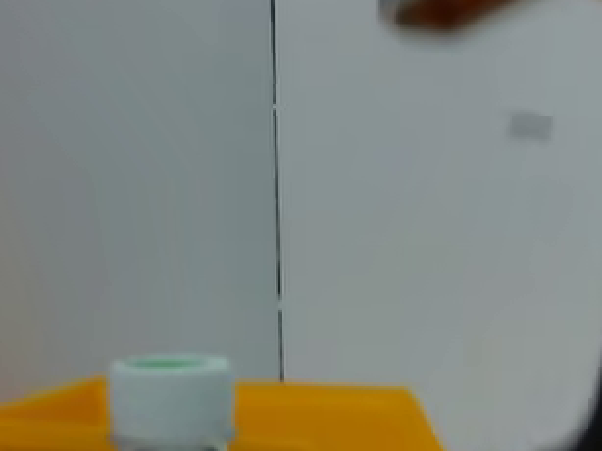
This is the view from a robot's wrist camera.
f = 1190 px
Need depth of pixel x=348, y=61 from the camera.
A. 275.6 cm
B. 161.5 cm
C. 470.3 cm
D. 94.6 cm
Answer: D.
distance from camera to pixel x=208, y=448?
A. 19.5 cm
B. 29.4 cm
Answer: B.
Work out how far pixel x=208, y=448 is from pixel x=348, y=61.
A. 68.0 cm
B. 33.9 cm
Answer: A.
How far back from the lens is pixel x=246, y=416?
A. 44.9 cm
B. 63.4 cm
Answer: B.
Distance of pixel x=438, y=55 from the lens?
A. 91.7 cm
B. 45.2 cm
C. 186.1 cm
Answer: A.
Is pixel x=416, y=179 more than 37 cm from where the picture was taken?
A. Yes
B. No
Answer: A.
